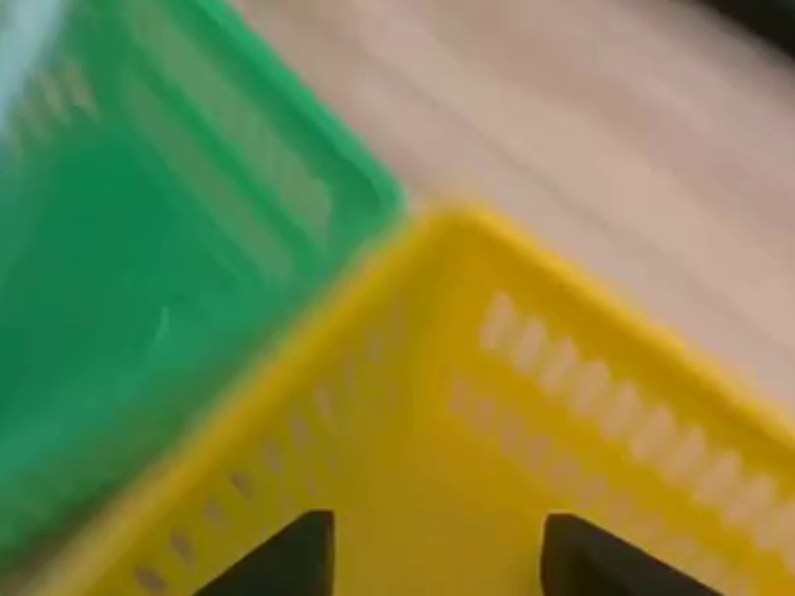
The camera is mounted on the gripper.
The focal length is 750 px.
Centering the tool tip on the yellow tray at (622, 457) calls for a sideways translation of 4 centimeters right.
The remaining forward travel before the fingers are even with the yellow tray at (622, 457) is 4 centimeters.
